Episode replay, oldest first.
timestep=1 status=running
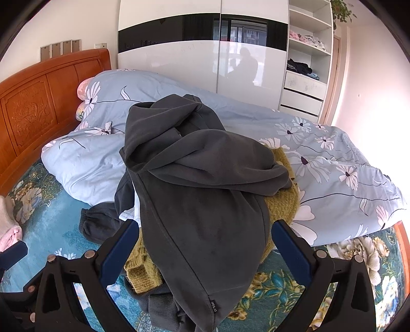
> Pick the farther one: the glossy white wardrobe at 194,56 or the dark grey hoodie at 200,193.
When the glossy white wardrobe at 194,56 and the dark grey hoodie at 200,193 are compared by camera distance, the farther is the glossy white wardrobe.
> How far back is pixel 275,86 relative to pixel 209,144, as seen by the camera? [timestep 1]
How much farther pixel 275,86 is than pixel 209,144 from the camera: 90.5 cm.
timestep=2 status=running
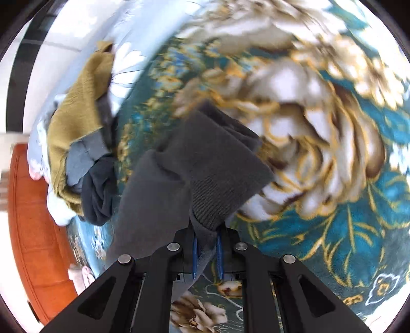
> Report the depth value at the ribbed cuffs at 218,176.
In this image, the depth of the ribbed cuffs at 218,176 is roughly 11.1 cm.
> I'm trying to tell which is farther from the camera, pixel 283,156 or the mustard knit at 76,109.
Given pixel 283,156 and the mustard knit at 76,109, the farther one from the lens is the mustard knit at 76,109.
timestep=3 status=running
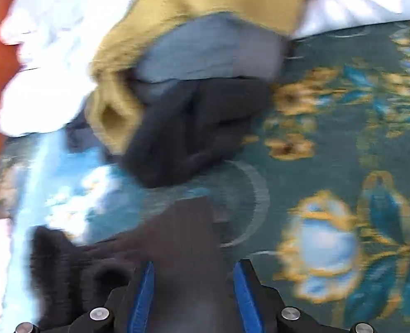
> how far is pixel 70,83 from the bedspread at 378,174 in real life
The estimated distance from pixel 70,83 to the bedspread at 378,174 is 58.4 cm.
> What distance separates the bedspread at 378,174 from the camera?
The range from the camera to the bedspread at 378,174 is 17.3 cm.
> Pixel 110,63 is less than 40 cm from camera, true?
yep
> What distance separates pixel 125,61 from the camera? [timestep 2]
The depth of pixel 125,61 is 21.5 cm.
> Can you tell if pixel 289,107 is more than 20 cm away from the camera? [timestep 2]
nope
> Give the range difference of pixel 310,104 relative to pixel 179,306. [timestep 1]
The camera's distance to pixel 310,104 is greater than its distance to pixel 179,306 by 93.9 cm.
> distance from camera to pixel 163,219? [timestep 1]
Pixel 163,219 appears at a camera distance of 19.5 cm.
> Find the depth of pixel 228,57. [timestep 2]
Pixel 228,57 lies at roughly 15.3 cm from the camera.
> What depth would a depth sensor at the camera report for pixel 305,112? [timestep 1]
The camera is separated from pixel 305,112 by 118.6 cm.
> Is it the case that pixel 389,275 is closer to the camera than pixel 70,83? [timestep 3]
yep
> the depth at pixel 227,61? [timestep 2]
The distance between the lens and pixel 227,61 is 15.5 cm.
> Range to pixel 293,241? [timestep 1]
Pixel 293,241 sits 7.6 cm from the camera.
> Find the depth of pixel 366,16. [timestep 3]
The camera's distance to pixel 366,16 comes out to 21.5 cm.
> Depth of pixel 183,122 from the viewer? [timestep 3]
The distance from the camera to pixel 183,122 is 24.9 cm.
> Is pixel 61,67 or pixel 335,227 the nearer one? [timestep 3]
Of pixel 61,67 and pixel 335,227, nearest the camera position is pixel 335,227.
